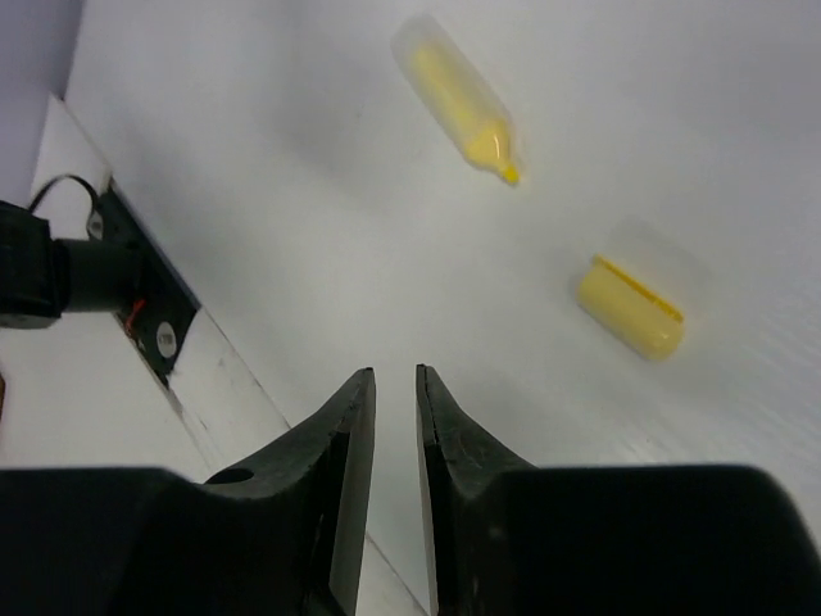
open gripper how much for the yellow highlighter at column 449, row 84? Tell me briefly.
Best guess: 1.1 in.
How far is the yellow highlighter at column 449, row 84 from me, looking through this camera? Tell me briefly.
Close to 9.8 in.
